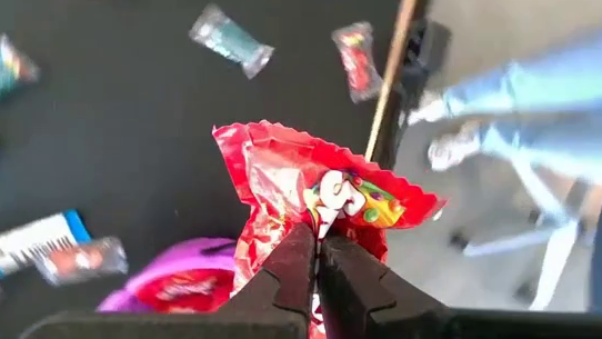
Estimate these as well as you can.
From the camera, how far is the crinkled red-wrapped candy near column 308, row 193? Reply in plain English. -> It's roughly 4.1 in from the lens.
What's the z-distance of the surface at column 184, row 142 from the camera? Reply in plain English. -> I'd say 14.2 in.
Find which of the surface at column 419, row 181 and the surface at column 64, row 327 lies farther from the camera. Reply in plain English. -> That would be the surface at column 419, row 181.
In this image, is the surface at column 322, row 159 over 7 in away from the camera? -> no
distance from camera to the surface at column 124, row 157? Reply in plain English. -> Estimated at 13.7 in.
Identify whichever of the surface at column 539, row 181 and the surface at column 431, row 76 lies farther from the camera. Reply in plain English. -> The surface at column 539, row 181 is deeper.
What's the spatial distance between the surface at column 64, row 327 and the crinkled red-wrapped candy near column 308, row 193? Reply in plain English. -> That's roughly 3.0 in.
